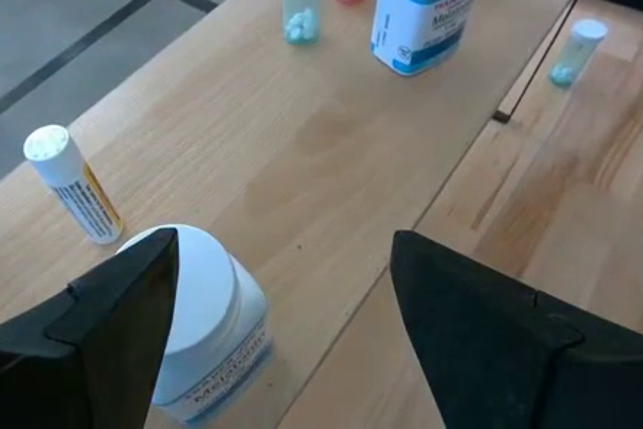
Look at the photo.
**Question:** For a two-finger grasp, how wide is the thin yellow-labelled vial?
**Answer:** approx. 0.018 m

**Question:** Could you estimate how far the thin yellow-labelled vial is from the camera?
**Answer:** approx. 0.195 m

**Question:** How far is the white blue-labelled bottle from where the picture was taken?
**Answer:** approx. 0.125 m

